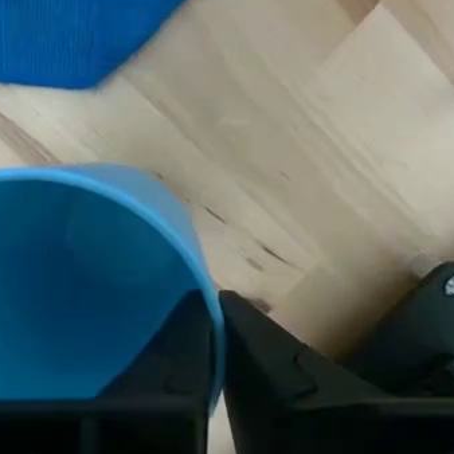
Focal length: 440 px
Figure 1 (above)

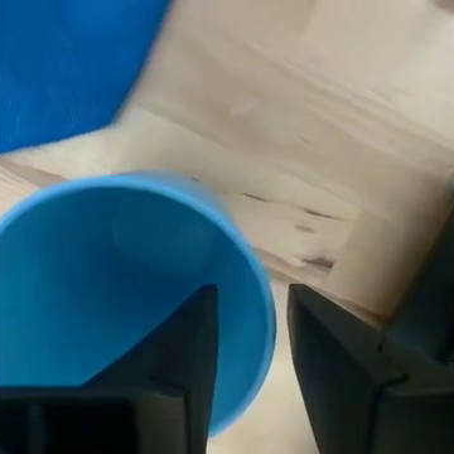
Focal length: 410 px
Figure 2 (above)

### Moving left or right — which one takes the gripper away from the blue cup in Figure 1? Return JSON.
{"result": "right"}

